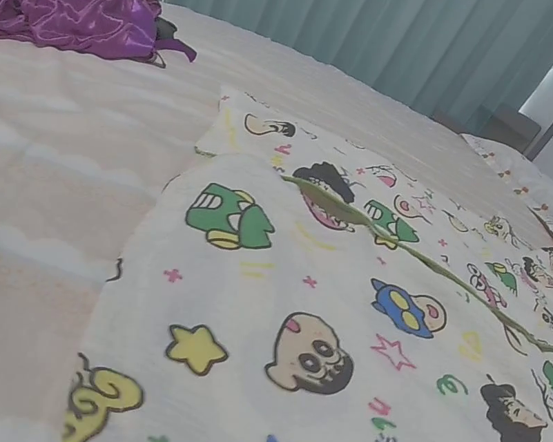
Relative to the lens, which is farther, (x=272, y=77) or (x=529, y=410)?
(x=272, y=77)

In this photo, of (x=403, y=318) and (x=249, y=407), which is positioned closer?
(x=249, y=407)

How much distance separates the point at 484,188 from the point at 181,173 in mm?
723

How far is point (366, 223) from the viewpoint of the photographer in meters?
0.256

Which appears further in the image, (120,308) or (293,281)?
(293,281)

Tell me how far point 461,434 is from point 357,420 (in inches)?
2.41

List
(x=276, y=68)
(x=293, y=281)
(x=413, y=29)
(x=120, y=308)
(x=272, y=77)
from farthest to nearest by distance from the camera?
(x=413, y=29) > (x=276, y=68) > (x=272, y=77) > (x=293, y=281) > (x=120, y=308)

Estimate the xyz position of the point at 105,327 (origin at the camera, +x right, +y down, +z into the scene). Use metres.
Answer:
(-0.060, 0.035, 0.113)

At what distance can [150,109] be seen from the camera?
304mm

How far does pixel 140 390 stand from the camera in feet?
0.327

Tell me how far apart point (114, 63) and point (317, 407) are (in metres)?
0.419

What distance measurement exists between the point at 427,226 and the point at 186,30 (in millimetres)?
692

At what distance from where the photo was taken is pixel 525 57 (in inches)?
59.90

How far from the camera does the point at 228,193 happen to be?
7.94 inches

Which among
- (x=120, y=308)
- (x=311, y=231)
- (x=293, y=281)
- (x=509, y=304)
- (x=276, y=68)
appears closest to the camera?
(x=120, y=308)

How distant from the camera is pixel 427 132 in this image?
3.190 ft

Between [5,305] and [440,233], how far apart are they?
0.338 m

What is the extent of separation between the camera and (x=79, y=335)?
109mm

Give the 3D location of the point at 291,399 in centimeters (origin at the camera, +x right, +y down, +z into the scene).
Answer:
(0.6, 6.3, 11.7)

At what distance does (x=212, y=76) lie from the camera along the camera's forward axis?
478 mm

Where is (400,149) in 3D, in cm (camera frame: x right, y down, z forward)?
(20.4, -12.5, 59.7)

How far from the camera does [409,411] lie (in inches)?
5.23

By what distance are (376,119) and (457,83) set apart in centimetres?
120.4
